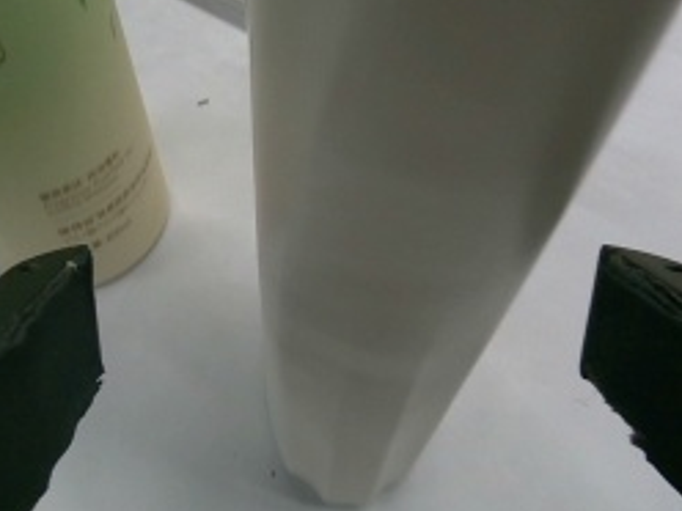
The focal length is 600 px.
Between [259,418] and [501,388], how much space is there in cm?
8.6

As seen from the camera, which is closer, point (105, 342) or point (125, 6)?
point (105, 342)

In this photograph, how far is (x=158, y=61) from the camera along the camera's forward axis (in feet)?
0.997

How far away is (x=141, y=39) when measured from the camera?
31.3cm

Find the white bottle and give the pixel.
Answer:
(422, 188)

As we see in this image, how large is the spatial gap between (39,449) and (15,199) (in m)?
0.127

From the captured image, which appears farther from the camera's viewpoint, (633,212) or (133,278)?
(633,212)

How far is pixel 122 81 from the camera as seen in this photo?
18.2cm

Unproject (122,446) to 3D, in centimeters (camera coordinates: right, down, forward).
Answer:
(-7.5, 6.5, 19.9)

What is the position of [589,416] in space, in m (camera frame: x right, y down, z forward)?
(0.085, 0.056, 0.216)

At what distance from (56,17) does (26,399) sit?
0.371ft

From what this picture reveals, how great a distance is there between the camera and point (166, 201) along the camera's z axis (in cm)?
24.6

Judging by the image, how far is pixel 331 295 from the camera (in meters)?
0.105

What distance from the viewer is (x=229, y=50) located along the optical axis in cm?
31.2

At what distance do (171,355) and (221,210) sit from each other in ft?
0.224

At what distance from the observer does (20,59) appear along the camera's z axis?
0.142 m

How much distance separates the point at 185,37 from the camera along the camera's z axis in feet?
1.035

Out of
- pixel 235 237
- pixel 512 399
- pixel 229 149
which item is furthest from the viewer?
pixel 229 149
